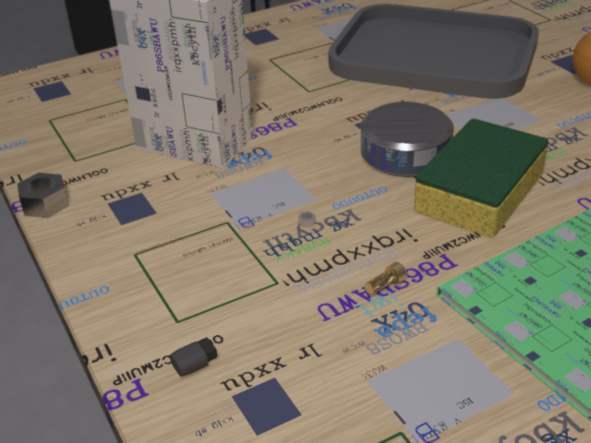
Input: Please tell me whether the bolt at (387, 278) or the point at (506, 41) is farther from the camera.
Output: point at (506, 41)
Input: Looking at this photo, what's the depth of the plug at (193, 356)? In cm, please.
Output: 55.5
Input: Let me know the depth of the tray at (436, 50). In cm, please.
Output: 94.2
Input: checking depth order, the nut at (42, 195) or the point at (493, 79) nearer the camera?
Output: nut at (42, 195)
